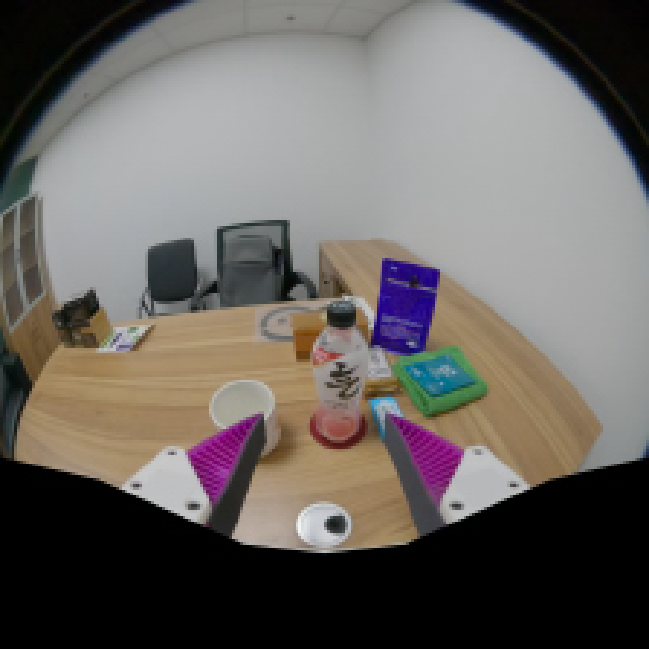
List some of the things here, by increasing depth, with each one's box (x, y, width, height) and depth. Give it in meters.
clear plastic bottle: [310, 301, 58, 145]; 0.262 m
white mug: [209, 380, 72, 78]; 0.344 m
green cloth: [391, 345, 96, 72]; 0.367 m
small blue box: [368, 397, 35, 43]; 0.385 m
blue packet: [403, 356, 72, 41]; 0.421 m
purple pouch: [371, 258, 69, 98]; 0.489 m
wooden box: [293, 307, 78, 52]; 0.492 m
black office chair: [200, 220, 119, 87]; 1.205 m
black office chair: [139, 238, 67, 78]; 1.360 m

